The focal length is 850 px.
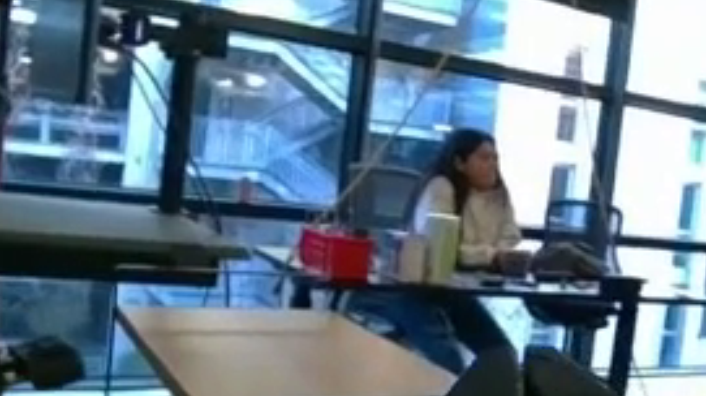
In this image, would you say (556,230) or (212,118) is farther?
(556,230)

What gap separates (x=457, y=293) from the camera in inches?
98.68

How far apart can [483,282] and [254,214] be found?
1.15 meters

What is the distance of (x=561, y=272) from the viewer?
2.98 meters

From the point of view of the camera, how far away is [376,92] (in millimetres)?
3593

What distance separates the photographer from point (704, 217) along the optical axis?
4303 millimetres

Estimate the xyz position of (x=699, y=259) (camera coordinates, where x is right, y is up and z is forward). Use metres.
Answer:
(1.830, -0.322, 4.303)

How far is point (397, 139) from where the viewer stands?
3.64 m

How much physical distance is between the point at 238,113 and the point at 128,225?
2.05 m

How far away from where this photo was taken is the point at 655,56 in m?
4.11

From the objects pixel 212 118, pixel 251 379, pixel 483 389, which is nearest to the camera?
pixel 483 389

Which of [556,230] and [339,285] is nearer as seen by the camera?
[339,285]

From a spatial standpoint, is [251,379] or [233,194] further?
[233,194]

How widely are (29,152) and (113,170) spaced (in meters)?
0.28

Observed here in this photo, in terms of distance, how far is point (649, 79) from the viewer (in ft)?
13.50

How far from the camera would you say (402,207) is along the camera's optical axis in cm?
360.3

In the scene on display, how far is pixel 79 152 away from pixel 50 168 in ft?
0.36

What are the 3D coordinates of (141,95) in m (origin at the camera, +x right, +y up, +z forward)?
(-0.753, 0.369, 3.195)

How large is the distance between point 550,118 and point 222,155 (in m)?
1.53

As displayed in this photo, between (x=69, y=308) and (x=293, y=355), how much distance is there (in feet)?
8.69

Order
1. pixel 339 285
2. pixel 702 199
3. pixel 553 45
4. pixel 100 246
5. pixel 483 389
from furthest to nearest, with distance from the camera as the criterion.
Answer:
pixel 702 199 > pixel 553 45 > pixel 339 285 > pixel 100 246 > pixel 483 389

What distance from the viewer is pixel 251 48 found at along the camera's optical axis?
11.211ft

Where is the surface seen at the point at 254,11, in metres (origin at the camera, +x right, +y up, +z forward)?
(-0.374, 0.722, 3.405)
